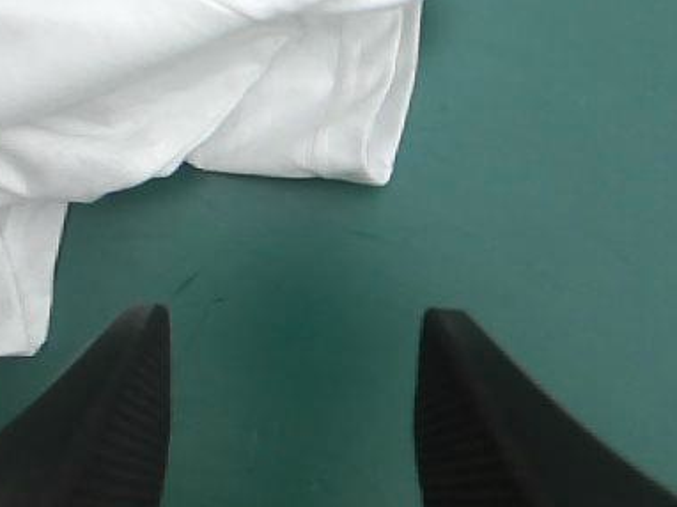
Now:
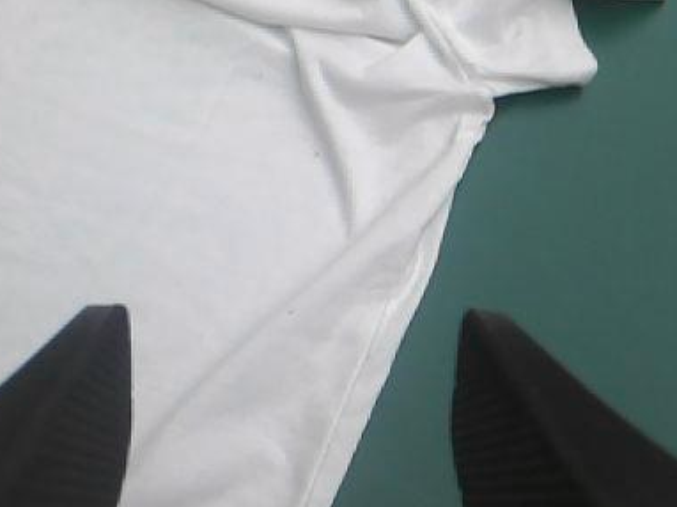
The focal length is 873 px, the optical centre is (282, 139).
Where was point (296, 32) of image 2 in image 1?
out of view
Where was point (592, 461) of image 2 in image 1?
on the gripper
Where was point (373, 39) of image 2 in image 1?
out of view
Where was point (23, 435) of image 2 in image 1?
on the gripper
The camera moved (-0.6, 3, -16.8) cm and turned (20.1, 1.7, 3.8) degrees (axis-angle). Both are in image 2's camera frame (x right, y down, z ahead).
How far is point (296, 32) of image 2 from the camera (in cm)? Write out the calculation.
In image 1: out of view, so can't triangulate
Depth by eye ≈ 53.9 cm
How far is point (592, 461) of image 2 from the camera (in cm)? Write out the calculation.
In image 1: it moves with the camera, so can't triangulate
Depth by eye ≈ 8.1 cm
